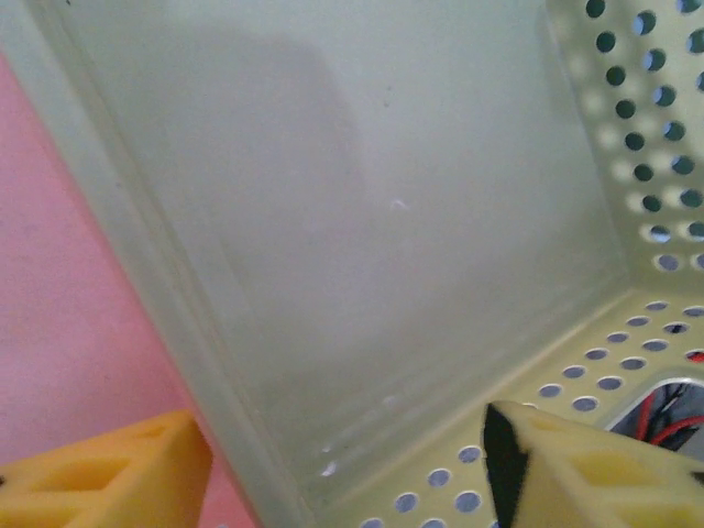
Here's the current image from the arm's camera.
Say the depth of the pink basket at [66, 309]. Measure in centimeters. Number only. 13.2
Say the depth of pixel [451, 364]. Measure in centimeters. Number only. 16.7
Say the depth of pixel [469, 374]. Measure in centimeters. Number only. 17.1
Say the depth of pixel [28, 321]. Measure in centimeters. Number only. 12.8
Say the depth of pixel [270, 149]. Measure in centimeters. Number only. 14.2
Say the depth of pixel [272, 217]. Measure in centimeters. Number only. 14.0
